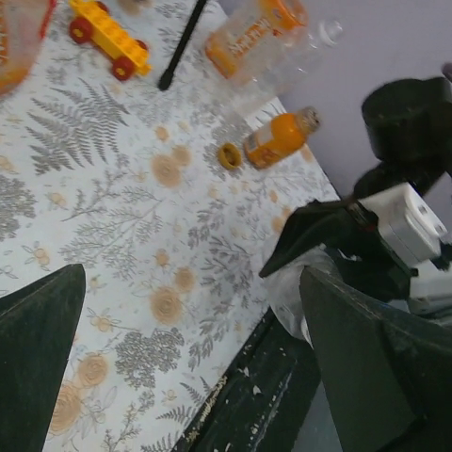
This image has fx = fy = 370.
With the bottle seen at <282, 136> as the reference, the yellow toy seen at <93, 24> lies to the left in the picture.
In this shot, the vertical image direction of the bottle seen at <282, 136> with respect to the yellow toy seen at <93, 24> is down.
